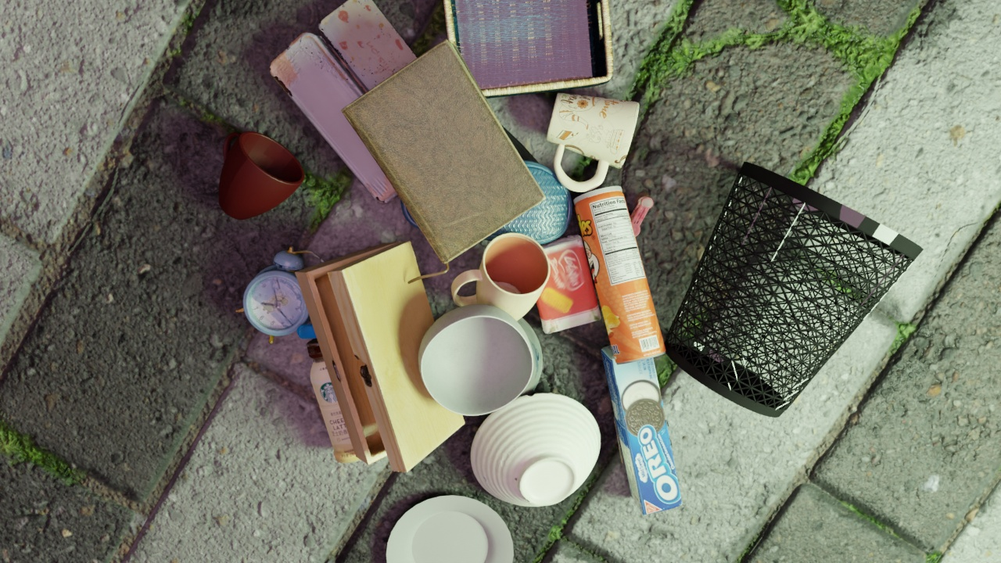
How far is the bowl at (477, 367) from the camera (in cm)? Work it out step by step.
Endpoints: (418, 360), (535, 360)
Actual span ≈ 13.9 cm
Span in pixels = 535 − 418 = 117 px
Focal length ≈ 720 px
Distance = focal length × actual span ÷ span in pixels = 720 × 13.9 ÷ 117 = 85.5 cm
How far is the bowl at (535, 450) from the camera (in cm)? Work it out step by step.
Endpoints: (470, 449), (600, 449)
Actual span ≈ 16.7 cm
Span in pixels = 600 − 470 = 130 px
Distance = focal length × actual span ÷ span in pixels = 720 × 16.7 ÷ 130 = 92.5 cm
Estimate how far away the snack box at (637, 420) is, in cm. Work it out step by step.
Endpoints: (609, 347), (642, 513)
Actual span ≈ 22.6 cm
Span in pixels = √((642 − 609)² + (513 − 347)²) = 169 px
Distance = focal length × actual span ÷ span in pixels = 720 × 22.6 ÷ 169 = 96.3 cm
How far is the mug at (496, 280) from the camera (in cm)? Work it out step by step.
Endpoints: (526, 235), (459, 306)
Actual span ≈ 11.9 cm
Span in pixels = √((526 − 459)² + (306 − 235)²) = 98 px
Distance = focal length × actual span ÷ span in pixels = 720 × 11.9 ÷ 98 = 87.4 cm
